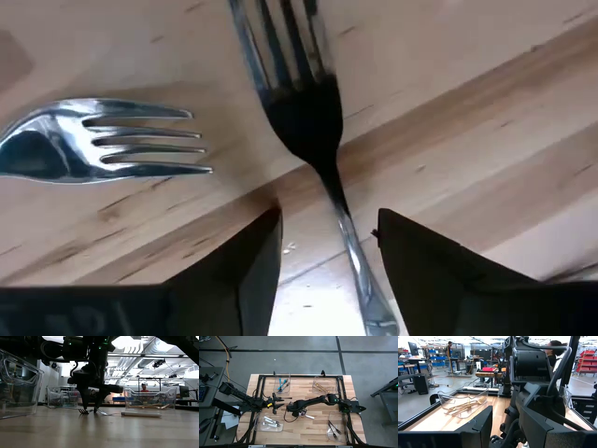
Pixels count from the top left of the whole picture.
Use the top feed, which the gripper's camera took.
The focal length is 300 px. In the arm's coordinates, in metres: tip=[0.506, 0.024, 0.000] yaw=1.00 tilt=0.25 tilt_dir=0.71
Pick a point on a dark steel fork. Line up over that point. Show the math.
Dark steel fork: at (305, 111)
Where the gripper would land: (331, 215)
Offset right in the image: about -0.010 m
Offset up in the image: about 0.040 m
Image right, in the arm's axes = (cos(yaw), sin(yaw)) = (cos(1.00), sin(1.00)) = (0.540, 0.841)
Image up, in the arm's axes = (-sin(yaw), cos(yaw)) = (-0.841, 0.540)
Move = offset right * image right + offset up * image up = -0.010 * (0.540, 0.841) + 0.040 * (-0.841, 0.540) = (-0.039, 0.013) m
Goal = tip + move = (0.506, 0.024) + (-0.039, 0.013) = (0.467, 0.037) m
Length of the move = sqrt((-0.039)^2 + 0.013^2) = 0.041 m
Already lined up (within 0.02 m)? 0.041 >= 0.02, so no
